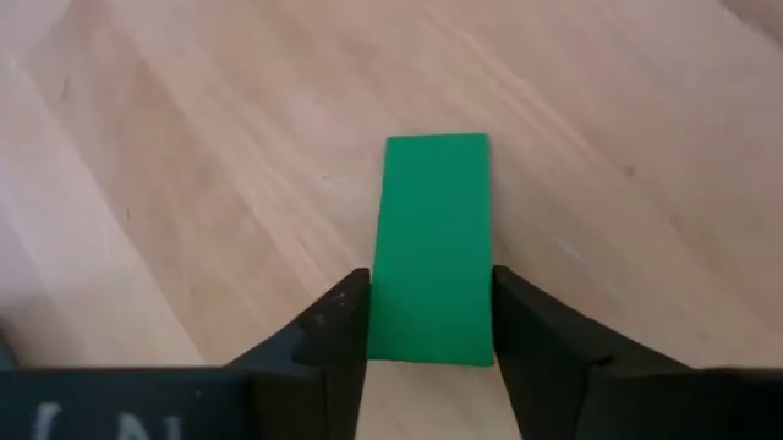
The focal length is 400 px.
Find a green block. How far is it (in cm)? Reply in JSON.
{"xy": [431, 303], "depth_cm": 9.5}
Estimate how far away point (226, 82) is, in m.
0.138
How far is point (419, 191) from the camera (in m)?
0.106
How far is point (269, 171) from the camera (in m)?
0.131
